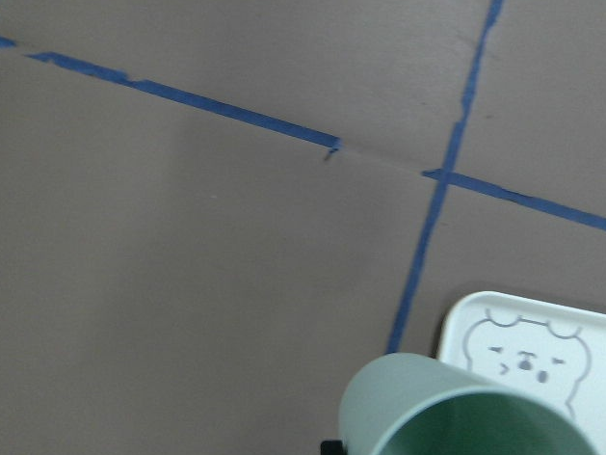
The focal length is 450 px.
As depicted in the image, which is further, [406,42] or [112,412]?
[406,42]

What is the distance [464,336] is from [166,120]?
11.58 inches

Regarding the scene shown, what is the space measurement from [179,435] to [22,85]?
306 millimetres

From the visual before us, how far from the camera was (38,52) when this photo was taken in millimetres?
360

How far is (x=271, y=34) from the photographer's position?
36.6 cm

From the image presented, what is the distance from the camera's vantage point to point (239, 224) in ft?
1.167

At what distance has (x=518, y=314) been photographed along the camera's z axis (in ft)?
1.167

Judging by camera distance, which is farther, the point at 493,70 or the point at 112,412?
the point at 493,70

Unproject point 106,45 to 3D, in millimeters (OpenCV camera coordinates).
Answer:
(-160, -148, 362)

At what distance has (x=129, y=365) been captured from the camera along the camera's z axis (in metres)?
0.347

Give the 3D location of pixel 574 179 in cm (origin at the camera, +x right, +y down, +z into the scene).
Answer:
(22.3, -3.9, 36.4)

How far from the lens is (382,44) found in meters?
0.367

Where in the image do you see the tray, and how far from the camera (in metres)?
(532,344), 0.354 metres

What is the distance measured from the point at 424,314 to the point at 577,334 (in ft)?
0.408

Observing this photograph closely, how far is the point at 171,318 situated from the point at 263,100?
18.9 centimetres

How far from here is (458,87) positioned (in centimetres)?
36.6

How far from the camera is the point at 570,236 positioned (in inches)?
14.24
